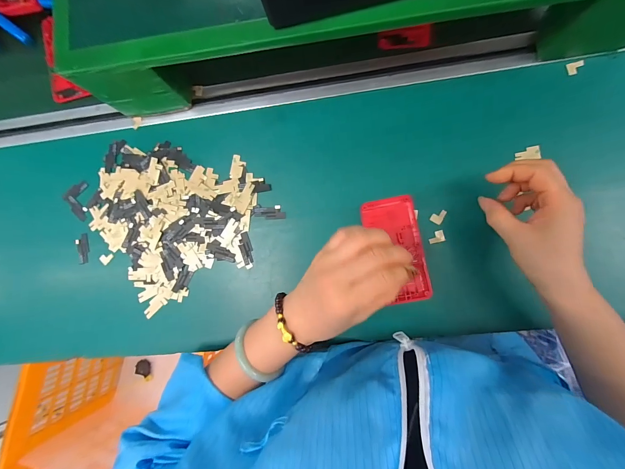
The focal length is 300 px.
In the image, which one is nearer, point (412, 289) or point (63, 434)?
point (412, 289)

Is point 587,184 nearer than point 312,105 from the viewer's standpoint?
No

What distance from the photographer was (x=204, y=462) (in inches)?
9.03

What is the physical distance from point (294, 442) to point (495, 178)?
0.28m

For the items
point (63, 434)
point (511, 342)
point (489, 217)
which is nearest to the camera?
point (489, 217)

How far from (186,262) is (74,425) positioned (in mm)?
980

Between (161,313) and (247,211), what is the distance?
17.2 centimetres

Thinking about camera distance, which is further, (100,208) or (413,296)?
(100,208)

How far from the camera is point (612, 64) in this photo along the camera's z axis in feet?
1.96

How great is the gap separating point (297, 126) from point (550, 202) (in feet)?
1.03

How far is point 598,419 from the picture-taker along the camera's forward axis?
211 millimetres

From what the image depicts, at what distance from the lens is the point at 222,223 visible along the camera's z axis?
1.247 feet

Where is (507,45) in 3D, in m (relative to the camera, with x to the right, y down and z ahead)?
(0.237, -0.230, 0.366)

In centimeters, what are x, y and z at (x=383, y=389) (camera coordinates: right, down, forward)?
(5.4, 11.8, 22.8)

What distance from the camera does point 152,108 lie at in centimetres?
37.9

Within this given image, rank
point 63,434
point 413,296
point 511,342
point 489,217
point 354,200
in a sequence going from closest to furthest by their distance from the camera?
point 489,217, point 413,296, point 511,342, point 354,200, point 63,434

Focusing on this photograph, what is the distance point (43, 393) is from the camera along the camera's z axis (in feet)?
2.67

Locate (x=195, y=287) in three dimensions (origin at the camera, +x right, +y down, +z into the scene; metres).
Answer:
(-0.150, 0.068, 0.386)

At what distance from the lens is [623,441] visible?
195mm

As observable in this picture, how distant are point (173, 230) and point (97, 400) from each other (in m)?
1.00

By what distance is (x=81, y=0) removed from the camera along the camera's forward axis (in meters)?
0.30

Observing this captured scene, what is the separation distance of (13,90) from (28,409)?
80.3 centimetres

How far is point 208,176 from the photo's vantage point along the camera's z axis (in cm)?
38.9
